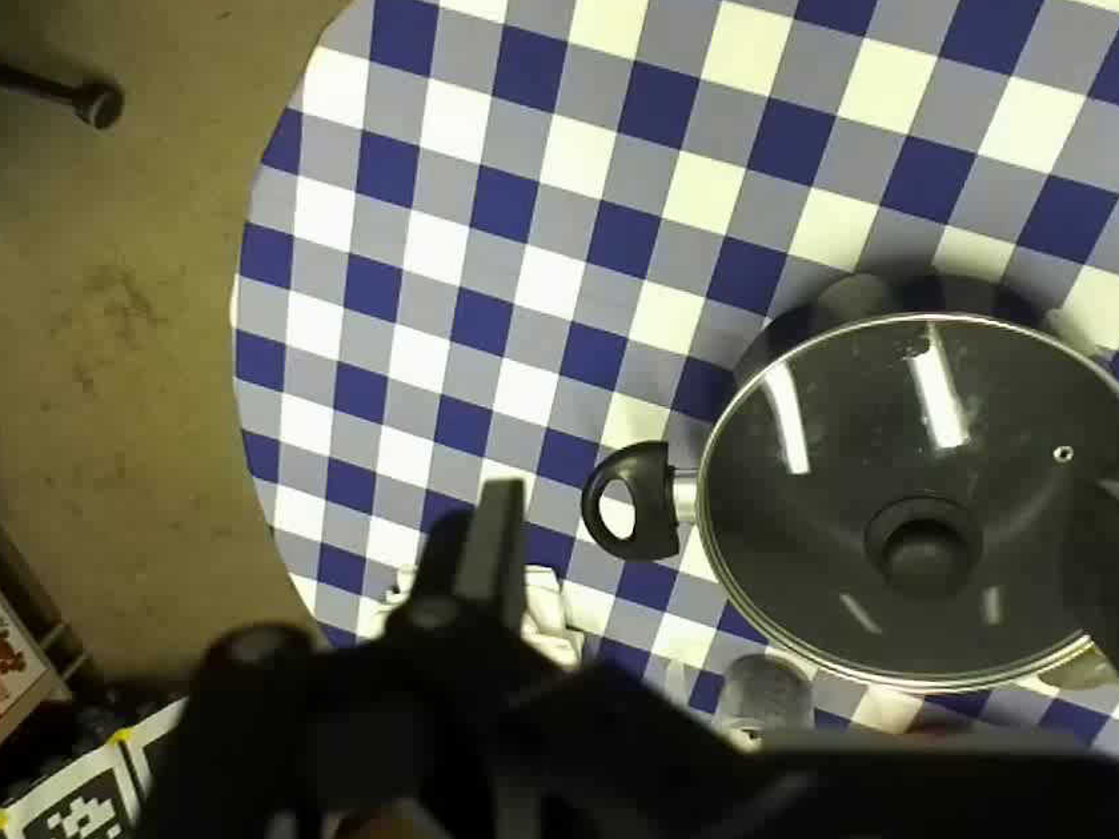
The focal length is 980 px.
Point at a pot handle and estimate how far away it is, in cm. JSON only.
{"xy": [637, 465], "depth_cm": 57.9}
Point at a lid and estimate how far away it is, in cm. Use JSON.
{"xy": [903, 448], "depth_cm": 52.9}
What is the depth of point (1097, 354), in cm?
58.9
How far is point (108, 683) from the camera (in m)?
2.17
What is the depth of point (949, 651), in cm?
59.2
